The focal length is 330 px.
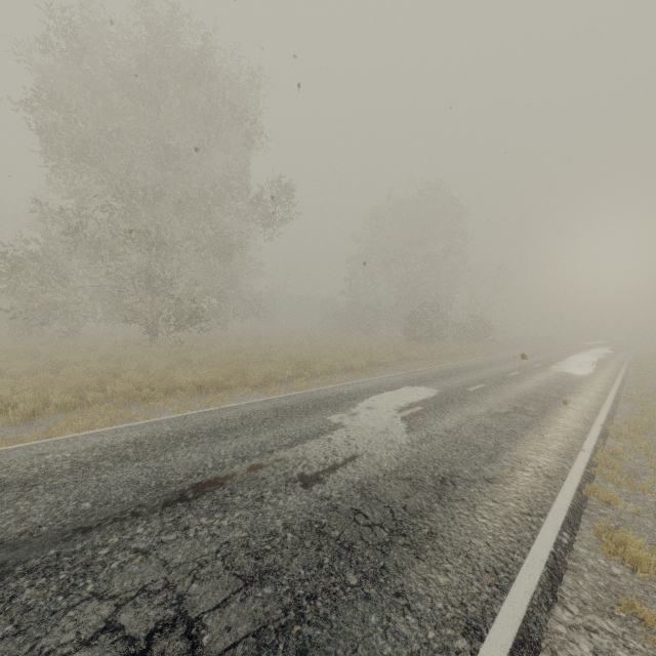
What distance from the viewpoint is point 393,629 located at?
277 centimetres

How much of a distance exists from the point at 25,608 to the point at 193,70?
20.4 metres

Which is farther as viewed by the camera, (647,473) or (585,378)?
(585,378)

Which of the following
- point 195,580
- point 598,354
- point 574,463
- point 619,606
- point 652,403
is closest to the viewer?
point 195,580

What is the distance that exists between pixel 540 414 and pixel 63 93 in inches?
840

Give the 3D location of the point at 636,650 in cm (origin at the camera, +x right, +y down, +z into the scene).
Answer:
(273, 286, 291)

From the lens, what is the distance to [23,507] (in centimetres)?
399

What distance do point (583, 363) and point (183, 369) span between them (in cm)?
2432

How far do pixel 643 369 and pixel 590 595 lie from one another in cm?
2502

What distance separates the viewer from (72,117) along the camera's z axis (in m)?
13.0

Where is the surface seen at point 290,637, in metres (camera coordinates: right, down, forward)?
(-0.30, 2.49, 2.64)

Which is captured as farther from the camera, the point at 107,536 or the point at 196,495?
the point at 196,495

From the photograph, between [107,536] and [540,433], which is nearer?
[107,536]

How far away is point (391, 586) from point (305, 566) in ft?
2.81

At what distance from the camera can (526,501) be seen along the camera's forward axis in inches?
192

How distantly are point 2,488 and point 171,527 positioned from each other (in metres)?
2.65

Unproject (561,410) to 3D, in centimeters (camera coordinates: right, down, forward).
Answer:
(705, 250, 992)

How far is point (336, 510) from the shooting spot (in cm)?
428

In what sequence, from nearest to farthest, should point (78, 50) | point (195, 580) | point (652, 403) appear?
point (195, 580) → point (652, 403) → point (78, 50)

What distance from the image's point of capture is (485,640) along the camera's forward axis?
2762mm

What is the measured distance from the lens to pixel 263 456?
5672mm

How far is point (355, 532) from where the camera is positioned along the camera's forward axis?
3.90 m
